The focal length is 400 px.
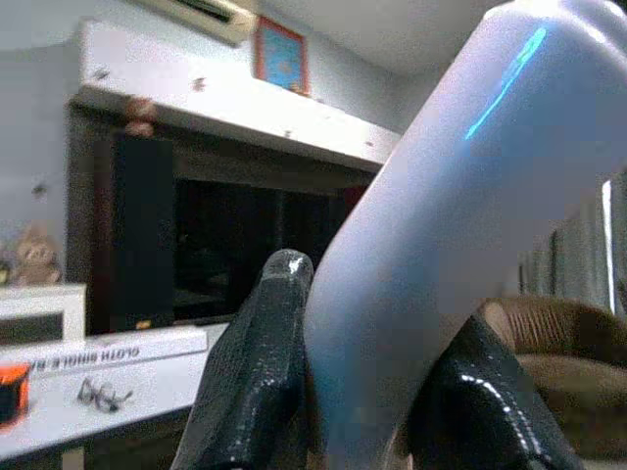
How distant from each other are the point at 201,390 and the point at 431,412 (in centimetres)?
3.5

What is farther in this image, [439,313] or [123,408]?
[123,408]

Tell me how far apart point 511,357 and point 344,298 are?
27 mm

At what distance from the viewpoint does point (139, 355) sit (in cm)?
94.5

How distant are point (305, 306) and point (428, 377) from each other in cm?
2.3

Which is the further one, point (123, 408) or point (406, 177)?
point (123, 408)

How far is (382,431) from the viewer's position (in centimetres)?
6.2

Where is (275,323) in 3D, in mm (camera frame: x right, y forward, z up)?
(-6, 63, -15)

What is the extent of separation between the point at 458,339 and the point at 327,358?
21mm

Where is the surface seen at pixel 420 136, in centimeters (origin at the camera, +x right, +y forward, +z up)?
(1.7, 6.1, 1.4)

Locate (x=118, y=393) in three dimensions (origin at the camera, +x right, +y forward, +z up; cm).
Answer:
(-38.1, 77.2, -31.8)

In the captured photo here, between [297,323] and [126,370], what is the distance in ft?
3.19

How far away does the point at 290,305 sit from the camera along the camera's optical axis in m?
0.07

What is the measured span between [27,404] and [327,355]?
0.92 metres

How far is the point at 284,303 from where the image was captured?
0.07m

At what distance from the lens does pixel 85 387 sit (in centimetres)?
78.7

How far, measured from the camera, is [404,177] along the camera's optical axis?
0.197 feet

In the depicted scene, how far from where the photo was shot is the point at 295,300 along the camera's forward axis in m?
0.07

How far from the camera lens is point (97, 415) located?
706mm

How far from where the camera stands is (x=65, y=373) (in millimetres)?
868
